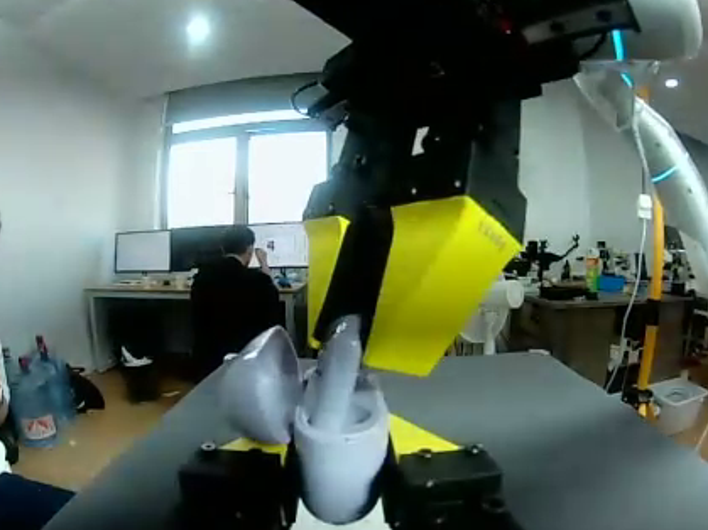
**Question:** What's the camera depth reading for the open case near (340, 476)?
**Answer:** 0.07 m

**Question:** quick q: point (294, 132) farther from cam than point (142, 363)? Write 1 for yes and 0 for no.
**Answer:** 1

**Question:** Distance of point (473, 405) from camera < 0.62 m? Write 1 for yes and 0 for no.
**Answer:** 1

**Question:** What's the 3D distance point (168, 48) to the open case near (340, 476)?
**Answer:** 3.00 m

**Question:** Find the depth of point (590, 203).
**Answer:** 2.62 m

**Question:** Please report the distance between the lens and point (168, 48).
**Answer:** 2.08 m

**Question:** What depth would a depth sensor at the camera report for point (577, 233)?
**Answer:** 2.64 m

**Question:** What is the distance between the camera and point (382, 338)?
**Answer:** 0.07 m

